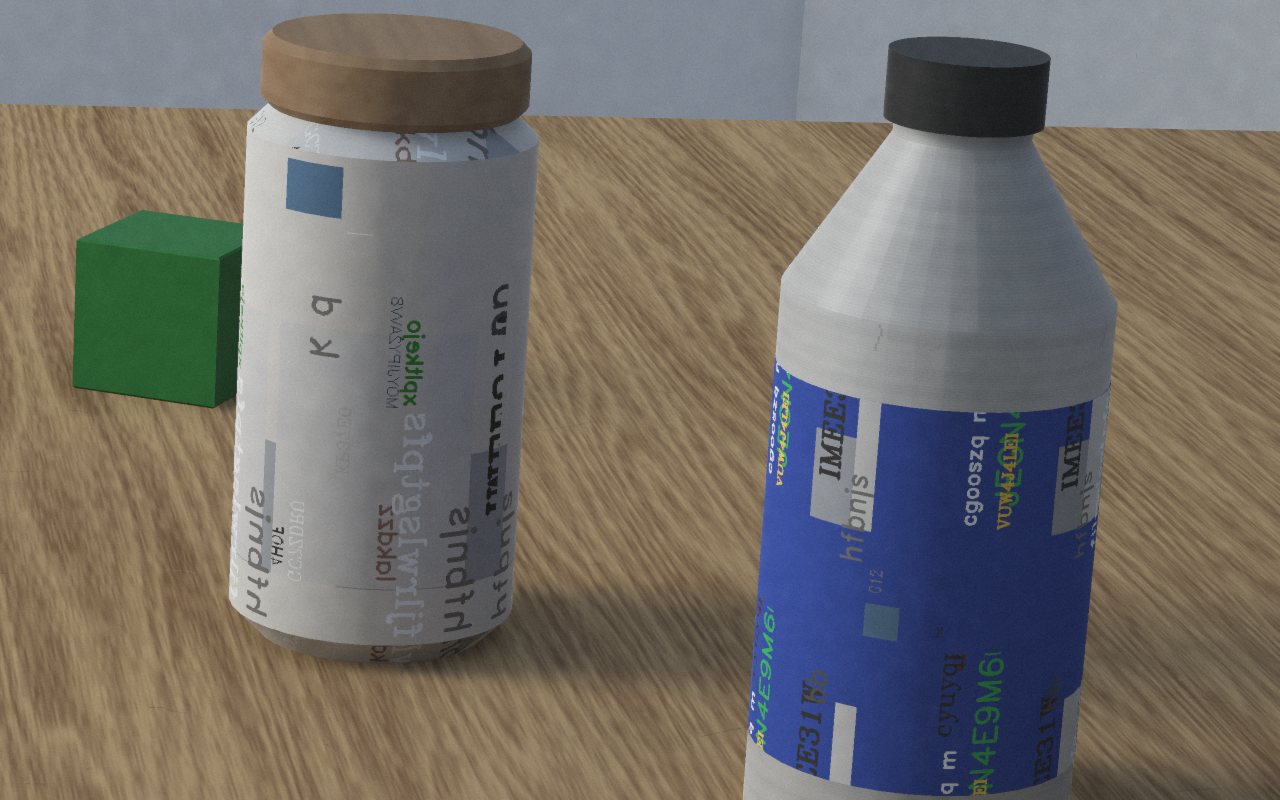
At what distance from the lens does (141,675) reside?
2.772 ft

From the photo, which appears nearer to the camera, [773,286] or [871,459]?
[871,459]

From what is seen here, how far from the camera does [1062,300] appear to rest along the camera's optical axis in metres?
0.749

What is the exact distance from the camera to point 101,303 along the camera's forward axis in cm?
104.6

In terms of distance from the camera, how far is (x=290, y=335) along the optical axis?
0.843m

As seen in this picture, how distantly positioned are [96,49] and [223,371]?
2937 mm

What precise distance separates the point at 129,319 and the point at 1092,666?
287mm

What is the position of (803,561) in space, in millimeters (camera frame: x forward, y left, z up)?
(763, -30, -30)

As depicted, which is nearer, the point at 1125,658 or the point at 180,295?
the point at 1125,658

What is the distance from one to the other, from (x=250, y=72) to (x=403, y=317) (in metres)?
3.273

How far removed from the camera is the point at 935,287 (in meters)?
0.743

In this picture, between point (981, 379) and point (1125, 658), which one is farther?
point (1125, 658)

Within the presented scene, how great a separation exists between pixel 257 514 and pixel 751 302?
13.97 inches

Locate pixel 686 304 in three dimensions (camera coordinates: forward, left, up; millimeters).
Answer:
(1183, -13, 28)

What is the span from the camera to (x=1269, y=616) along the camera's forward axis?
932mm

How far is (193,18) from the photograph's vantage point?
4.010 m

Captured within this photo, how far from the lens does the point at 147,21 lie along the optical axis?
3.971m
